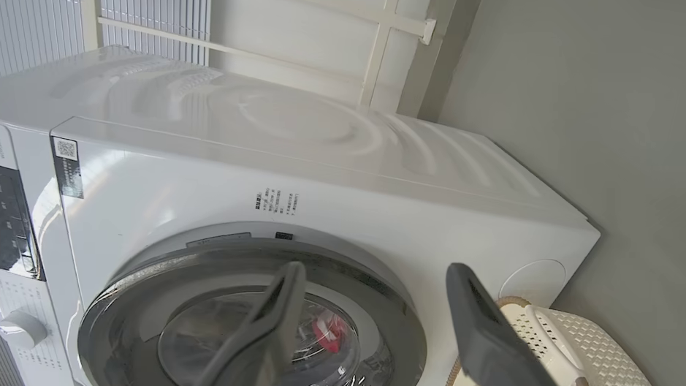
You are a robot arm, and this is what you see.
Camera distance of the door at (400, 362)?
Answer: ~53.0 cm
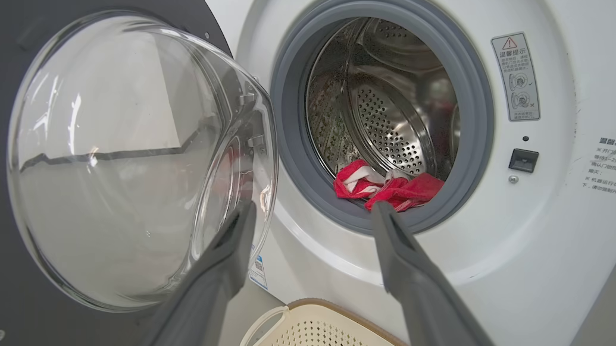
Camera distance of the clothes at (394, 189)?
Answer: ~49.1 cm
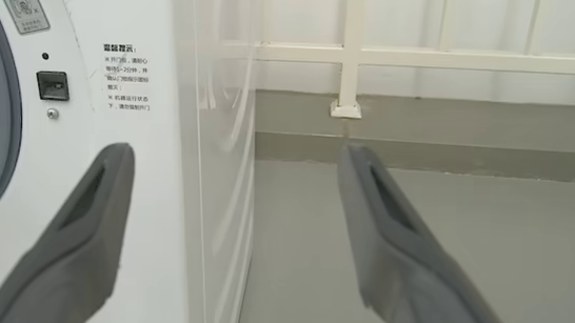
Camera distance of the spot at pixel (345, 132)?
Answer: ~128.2 cm
